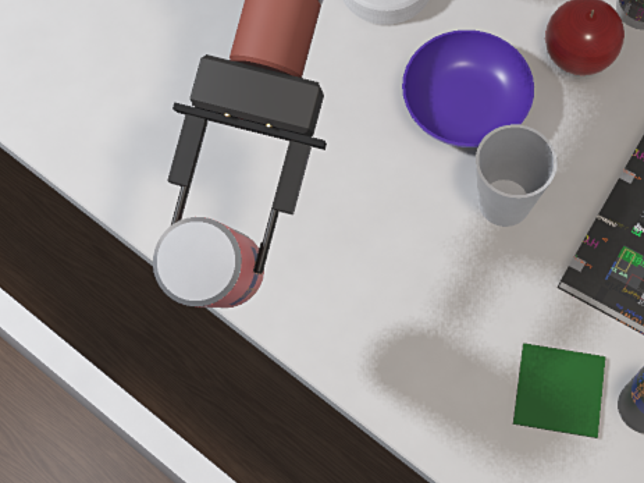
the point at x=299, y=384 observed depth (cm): 175.8
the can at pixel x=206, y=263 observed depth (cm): 78.8
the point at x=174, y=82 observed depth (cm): 117.9
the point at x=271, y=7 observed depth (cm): 83.0
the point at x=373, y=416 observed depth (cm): 103.5
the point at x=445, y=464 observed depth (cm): 101.5
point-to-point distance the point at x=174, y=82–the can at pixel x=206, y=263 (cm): 44.0
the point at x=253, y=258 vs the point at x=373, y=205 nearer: point at x=253, y=258
